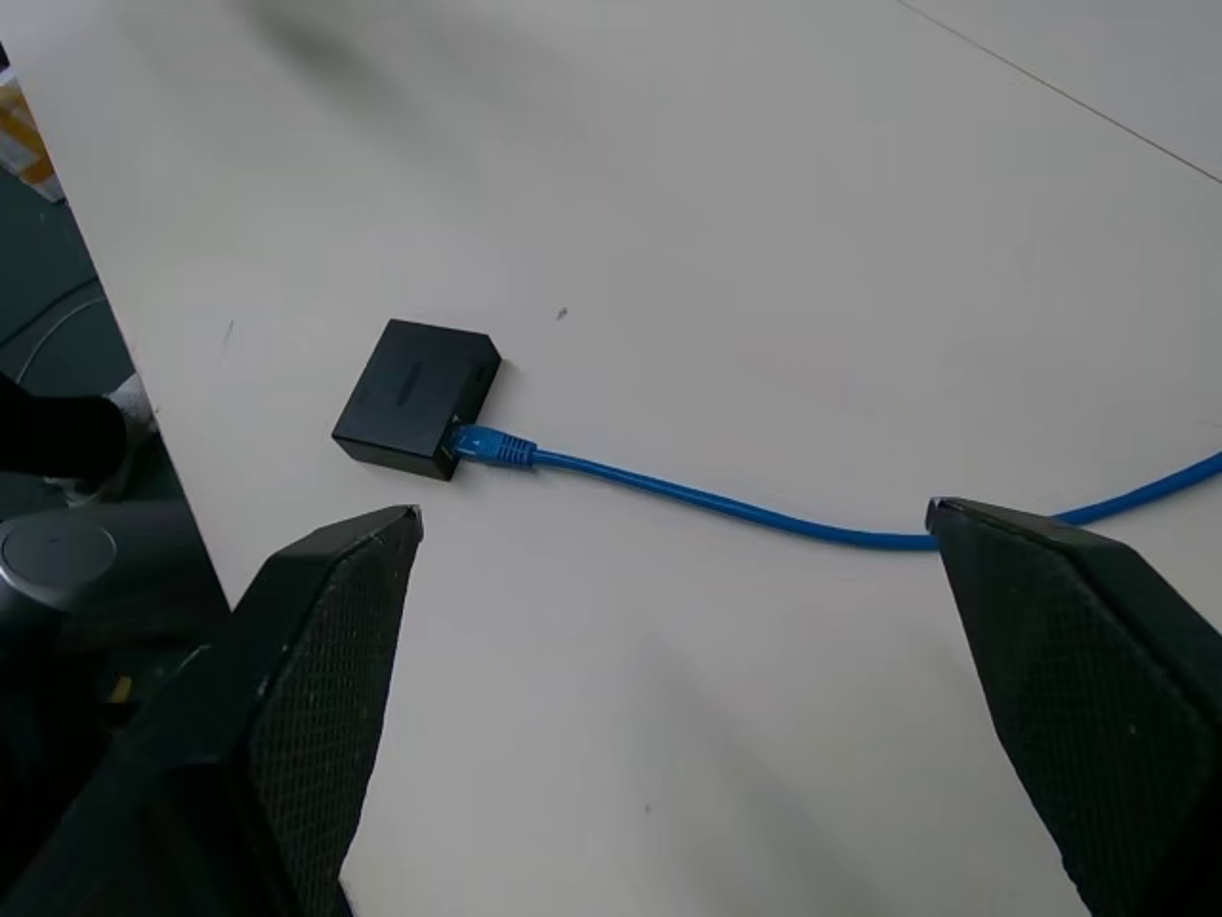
Query: Can you tell whether the small black box at x=426, y=381 is broader than 6.5 cm? Answer yes or no.
Result: No.
Query: Camera-to-small black box at x=426, y=381 range?
Result: 27.5 cm.
